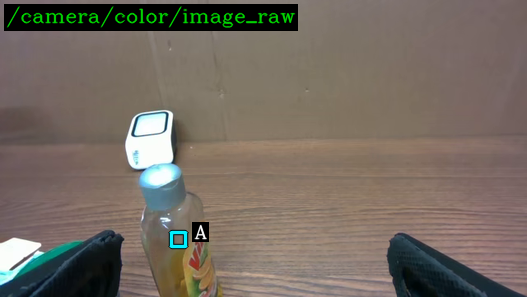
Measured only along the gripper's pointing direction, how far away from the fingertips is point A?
~8.4 cm.
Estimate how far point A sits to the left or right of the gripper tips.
Left 6.4 cm.
